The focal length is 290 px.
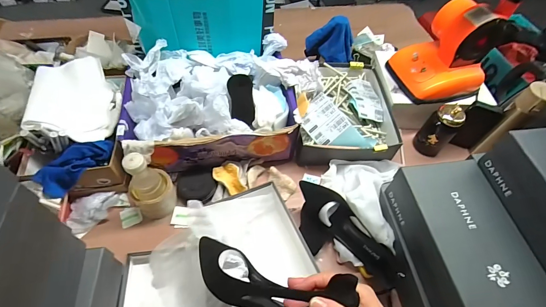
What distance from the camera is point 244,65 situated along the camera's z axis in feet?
2.53

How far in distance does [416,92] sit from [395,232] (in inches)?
15.12

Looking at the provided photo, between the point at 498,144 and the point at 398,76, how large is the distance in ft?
1.11

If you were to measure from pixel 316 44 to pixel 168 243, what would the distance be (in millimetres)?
690

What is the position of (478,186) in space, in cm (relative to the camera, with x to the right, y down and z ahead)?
(38.7, 6.2, 54.7)

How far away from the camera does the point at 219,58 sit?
2.523 feet

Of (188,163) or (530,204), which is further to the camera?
(188,163)

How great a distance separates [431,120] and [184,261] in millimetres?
681

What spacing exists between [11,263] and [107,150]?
38.8cm

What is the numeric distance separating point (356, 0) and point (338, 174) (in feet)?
7.41

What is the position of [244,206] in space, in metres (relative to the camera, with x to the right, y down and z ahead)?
(-0.062, 0.114, 0.633)

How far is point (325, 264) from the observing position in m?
0.66

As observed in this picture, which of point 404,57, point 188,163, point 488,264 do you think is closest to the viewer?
point 488,264

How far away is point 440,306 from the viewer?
490mm

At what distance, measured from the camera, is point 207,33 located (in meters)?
0.74

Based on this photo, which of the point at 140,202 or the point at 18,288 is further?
the point at 140,202

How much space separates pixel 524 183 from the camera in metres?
0.49

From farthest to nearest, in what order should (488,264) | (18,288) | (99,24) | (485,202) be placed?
(99,24) → (485,202) → (488,264) → (18,288)

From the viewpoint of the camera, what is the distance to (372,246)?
60.8 cm

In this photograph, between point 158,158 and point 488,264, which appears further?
point 158,158

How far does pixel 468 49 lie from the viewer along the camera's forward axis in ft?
2.32

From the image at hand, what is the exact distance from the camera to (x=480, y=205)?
521mm

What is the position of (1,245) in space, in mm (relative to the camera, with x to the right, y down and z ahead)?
(-266, 91, 287)
